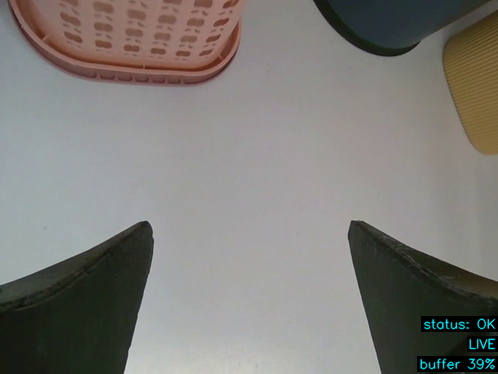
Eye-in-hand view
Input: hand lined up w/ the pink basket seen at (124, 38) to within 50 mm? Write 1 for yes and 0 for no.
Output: 0
